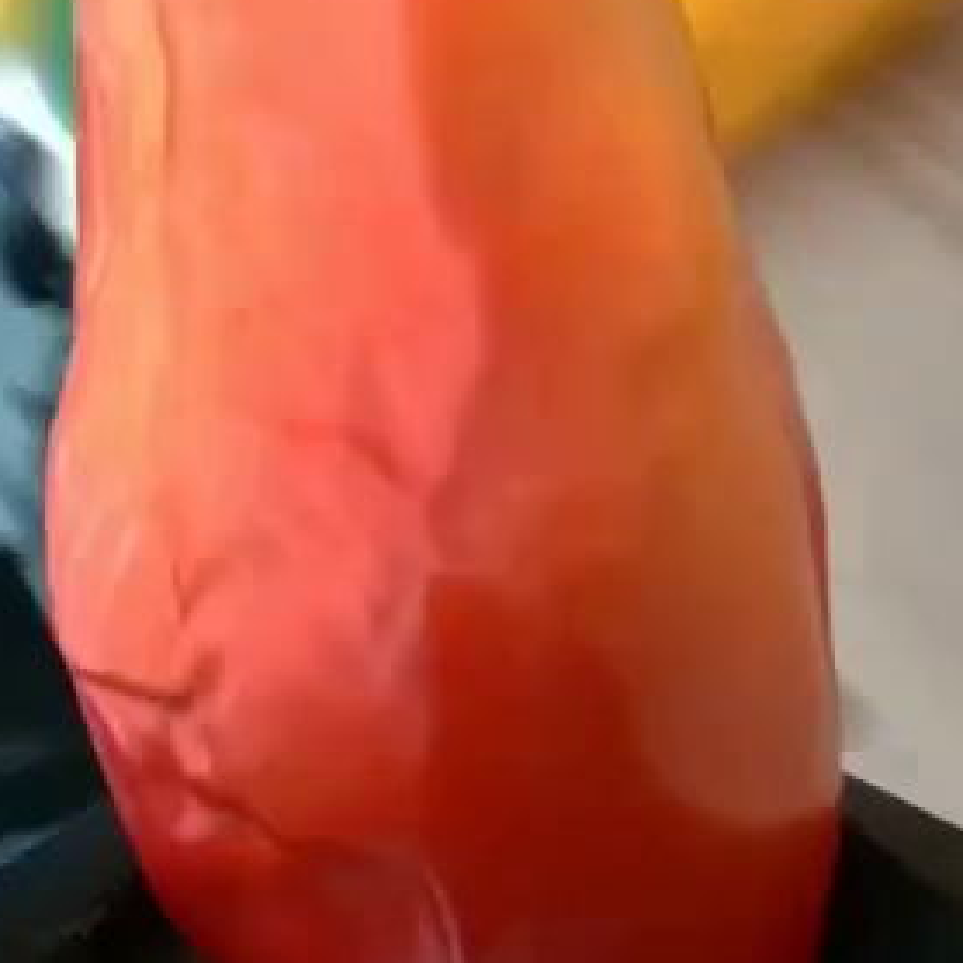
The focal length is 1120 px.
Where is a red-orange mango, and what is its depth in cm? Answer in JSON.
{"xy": [434, 569], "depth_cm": 6.8}
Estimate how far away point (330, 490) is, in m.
0.069
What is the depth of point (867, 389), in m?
0.182
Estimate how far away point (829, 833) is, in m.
0.082
